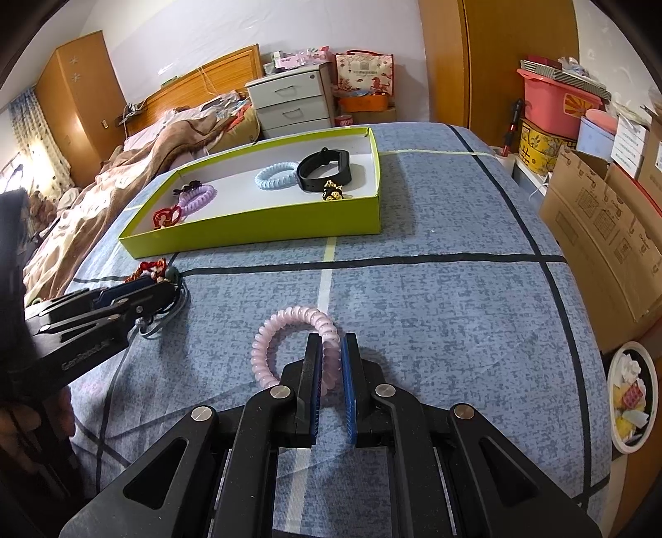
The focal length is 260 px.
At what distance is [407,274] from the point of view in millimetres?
150

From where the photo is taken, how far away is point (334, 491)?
0.083 m

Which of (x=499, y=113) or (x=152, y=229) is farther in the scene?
(x=499, y=113)

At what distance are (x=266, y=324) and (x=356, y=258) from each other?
72 millimetres

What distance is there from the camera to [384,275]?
0.153 m

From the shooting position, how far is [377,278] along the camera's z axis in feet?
0.502

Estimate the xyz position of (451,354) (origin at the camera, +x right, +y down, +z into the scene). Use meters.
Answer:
(0.062, 0.039, 0.114)

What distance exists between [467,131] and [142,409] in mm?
467

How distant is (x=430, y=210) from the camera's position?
0.603 ft

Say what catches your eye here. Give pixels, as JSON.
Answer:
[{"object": "pale pink coil bracelet", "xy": [286, 331]}]

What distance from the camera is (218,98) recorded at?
118.7 cm

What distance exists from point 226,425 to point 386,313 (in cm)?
10.0

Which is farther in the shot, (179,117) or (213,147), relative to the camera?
(179,117)

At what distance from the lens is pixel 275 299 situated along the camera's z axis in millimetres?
158

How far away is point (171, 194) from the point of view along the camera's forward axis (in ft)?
0.951

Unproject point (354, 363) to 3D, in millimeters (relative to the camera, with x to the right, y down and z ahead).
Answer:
(10, 33, 93)

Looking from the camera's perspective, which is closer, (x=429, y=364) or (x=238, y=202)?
(x=429, y=364)

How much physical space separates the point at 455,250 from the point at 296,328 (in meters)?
0.113
